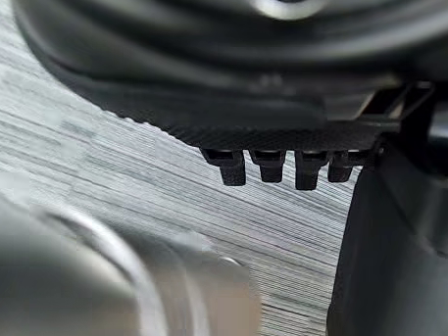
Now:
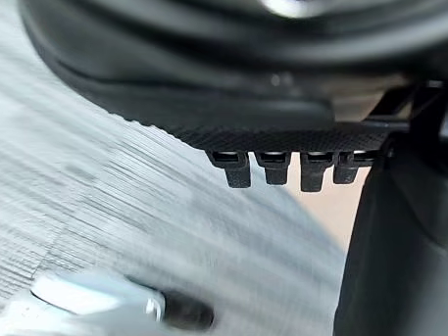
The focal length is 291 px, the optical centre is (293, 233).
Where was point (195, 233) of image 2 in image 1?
[207, 182]
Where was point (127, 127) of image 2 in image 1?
hidden
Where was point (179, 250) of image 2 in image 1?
[194, 201]
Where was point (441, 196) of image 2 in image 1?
on the gripper
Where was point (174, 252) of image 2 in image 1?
[189, 204]
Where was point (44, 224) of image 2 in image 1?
[50, 188]
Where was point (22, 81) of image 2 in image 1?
[1, 43]
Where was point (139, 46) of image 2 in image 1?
on the gripper
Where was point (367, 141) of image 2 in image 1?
on the gripper
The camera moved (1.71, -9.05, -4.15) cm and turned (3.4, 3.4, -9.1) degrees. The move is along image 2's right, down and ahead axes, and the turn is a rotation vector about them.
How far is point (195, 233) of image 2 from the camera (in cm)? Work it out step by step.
Same point in image 1: (207, 182)
Lens distortion: small
With the camera's turn undone = (207, 182) rotated by (-3.4, -3.4, 9.1) degrees = (197, 184)
Disparity in y = 184 - 233 = -49 px
Pixels from centre = 184 - 233 = -49 px
Depth = (focal length * move down - pixels from centre * move ahead) / disparity = (291 * (-9.05) - (-49) * (-4.15)) / (-49) = (-2633.55 - 203.35) / (-49) = -2836.9 / (-49) = 57.9 cm
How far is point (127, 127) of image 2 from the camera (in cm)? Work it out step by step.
Same point in image 1: hidden, so can't triangulate
Depth ~ 53.9 cm
